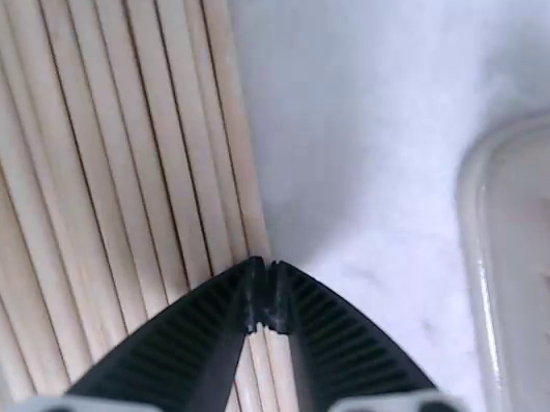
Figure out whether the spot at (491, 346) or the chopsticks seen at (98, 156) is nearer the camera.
It's the chopsticks seen at (98, 156).
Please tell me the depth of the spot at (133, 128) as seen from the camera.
12 centimetres or so.
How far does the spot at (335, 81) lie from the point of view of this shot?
That's 12 centimetres.
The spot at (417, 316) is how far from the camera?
About 14 centimetres from the camera.
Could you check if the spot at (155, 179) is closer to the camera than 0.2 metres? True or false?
true
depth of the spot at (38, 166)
It's about 12 centimetres away.
